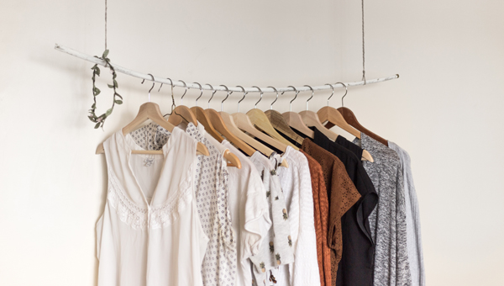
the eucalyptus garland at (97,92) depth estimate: 2.0 metres
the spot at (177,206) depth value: 2.0 metres
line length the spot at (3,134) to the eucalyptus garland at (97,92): 0.4 metres
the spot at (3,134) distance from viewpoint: 1.9 metres
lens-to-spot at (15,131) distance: 1.9 metres
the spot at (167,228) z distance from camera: 2.0 metres
